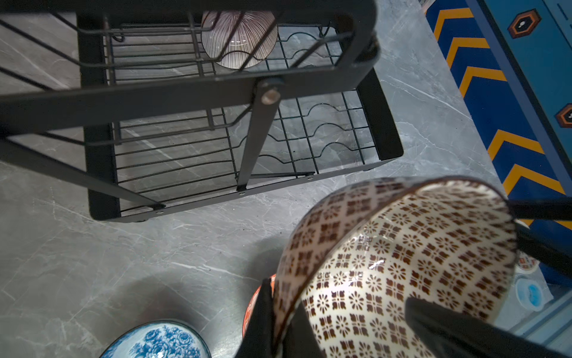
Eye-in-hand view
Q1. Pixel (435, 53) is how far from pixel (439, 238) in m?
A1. 0.572 m

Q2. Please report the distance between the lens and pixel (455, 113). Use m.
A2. 0.456 m

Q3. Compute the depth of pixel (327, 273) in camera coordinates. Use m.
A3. 0.137 m

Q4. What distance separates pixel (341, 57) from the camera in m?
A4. 0.078 m

